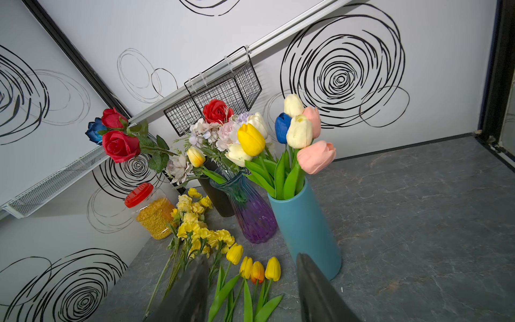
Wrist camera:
Roughly where is the leaf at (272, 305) relative to the camera, in cm? Use x right, y down, z forward for the axes and give x, y, z.

(4.2, 27.7, 36.7)

xyz of the vase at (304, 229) relative to the camera, in cm, axes x right, y down, z forward.

(8.9, 10.9, 30.3)

Hey, could you tell me where the bloom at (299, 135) sits relative to the gripper camera? Give me x, y, z in cm, with the axes defined as x right, y down, z forward.

(6.2, -3.0, 23.5)

